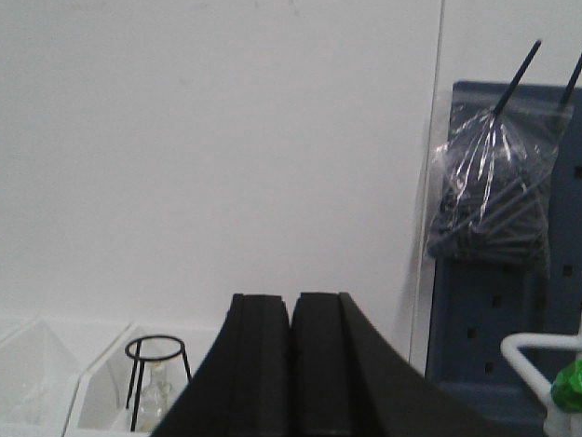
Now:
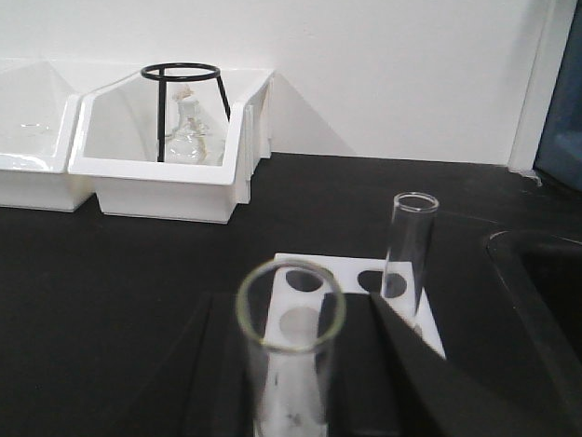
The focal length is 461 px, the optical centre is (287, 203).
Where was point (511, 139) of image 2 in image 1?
hidden
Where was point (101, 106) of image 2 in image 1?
[93, 382]
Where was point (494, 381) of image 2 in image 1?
out of view
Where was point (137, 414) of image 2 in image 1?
on the gripper
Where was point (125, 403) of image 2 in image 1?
out of view
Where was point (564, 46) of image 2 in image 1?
[429, 321]
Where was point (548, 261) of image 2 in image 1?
out of view
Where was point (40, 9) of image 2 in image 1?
[46, 281]
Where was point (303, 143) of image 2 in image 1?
hidden
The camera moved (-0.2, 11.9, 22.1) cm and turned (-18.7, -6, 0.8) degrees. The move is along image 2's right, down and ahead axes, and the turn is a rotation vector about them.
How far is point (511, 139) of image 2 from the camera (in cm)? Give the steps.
Match in image 1: hidden, so can't triangulate
Depth by eye ≈ 59.4 cm
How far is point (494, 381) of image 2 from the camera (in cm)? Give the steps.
Match in image 1: out of view, so can't triangulate
Depth by eye ≈ 28.4 cm
